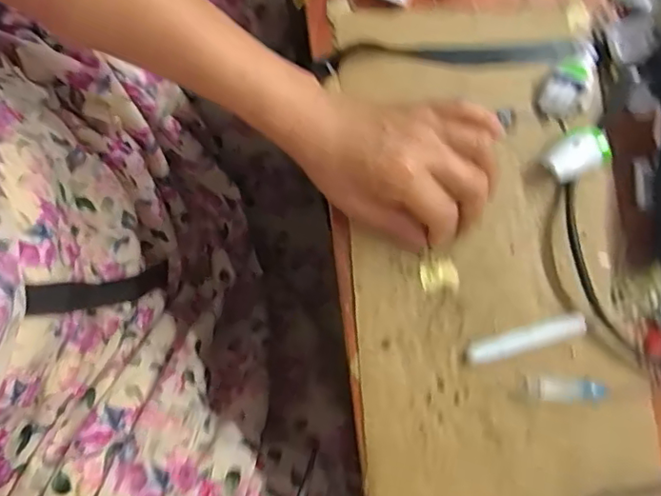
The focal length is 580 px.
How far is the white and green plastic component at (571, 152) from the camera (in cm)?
39.7
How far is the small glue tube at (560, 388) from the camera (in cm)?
37.1
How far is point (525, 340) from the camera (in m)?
0.376
